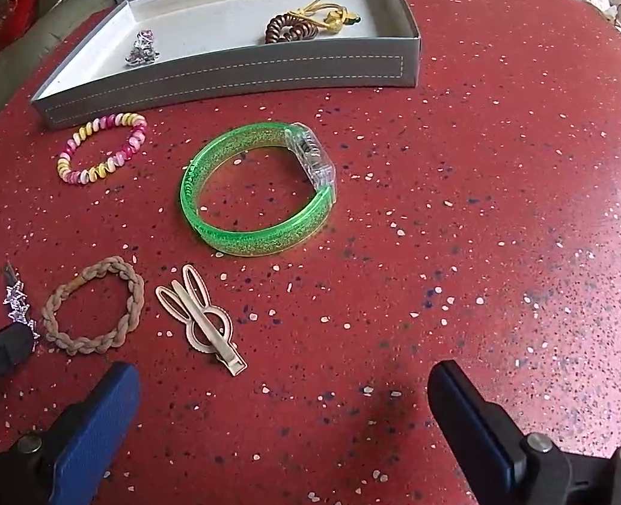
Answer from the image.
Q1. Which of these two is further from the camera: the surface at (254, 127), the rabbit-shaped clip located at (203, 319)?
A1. The surface at (254, 127).

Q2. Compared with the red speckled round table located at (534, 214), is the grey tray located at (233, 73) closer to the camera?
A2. No.

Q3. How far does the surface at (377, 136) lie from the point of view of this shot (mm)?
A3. Approximately 194 millimetres.

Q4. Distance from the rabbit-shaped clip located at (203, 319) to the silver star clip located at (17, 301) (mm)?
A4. Approximately 120 millimetres.

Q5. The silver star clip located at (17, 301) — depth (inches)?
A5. Approximately 6.2 inches.

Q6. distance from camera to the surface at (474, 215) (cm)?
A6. Approximately 16.3 centimetres.

